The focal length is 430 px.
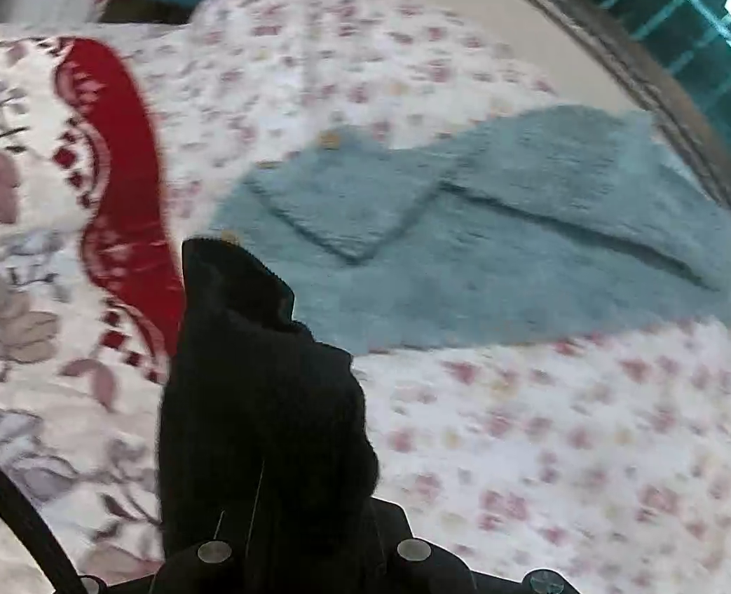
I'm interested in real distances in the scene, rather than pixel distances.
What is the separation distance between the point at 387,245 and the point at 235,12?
0.493 meters

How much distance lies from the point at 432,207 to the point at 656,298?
29.5cm

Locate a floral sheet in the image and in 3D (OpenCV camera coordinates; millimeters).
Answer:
[546,435], at (228, 161, 481)

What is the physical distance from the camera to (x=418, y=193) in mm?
474

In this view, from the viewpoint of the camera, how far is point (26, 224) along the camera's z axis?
376mm

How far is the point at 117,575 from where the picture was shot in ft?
0.863

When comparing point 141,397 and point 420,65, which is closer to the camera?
point 141,397

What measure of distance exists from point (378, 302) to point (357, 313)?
0.091 feet

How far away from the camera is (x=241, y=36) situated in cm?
59.1

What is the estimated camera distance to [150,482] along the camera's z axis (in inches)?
13.46

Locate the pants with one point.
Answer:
(258,407)

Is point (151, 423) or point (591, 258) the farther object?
point (591, 258)

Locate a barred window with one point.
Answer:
(721, 1)

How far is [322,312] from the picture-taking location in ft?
1.631

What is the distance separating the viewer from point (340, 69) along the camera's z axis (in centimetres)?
55.1

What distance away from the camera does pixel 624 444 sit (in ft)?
1.485

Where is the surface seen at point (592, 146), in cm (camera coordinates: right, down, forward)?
(27.0, -18.2, 43.8)

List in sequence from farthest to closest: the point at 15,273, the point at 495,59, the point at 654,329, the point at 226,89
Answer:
the point at 226,89 > the point at 495,59 > the point at 654,329 > the point at 15,273

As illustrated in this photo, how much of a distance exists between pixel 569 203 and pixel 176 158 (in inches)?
20.55

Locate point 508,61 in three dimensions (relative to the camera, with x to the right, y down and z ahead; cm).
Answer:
(20.5, -32.7, 51.0)
